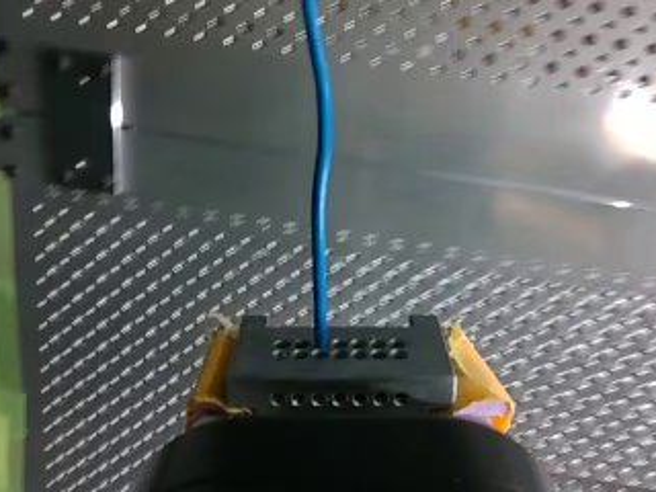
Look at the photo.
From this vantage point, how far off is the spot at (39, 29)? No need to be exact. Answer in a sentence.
The spot at (39, 29) is at a depth of 0.43 meters.
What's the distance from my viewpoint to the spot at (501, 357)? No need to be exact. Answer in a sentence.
By my estimate, the spot at (501, 357) is 0.47 meters from the camera.
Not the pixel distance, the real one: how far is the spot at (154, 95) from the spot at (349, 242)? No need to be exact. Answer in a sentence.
The distance from the spot at (154, 95) to the spot at (349, 242) is 0.17 meters.
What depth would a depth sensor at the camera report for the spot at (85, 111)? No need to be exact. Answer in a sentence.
The spot at (85, 111) lies at roughly 0.44 meters from the camera.
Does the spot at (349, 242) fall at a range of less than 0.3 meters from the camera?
No.
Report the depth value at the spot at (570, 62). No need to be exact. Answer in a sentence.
The spot at (570, 62) appears at a camera distance of 0.40 meters.
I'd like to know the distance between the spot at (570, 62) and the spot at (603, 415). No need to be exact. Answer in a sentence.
distance from the spot at (570, 62) to the spot at (603, 415) is roughly 0.27 meters
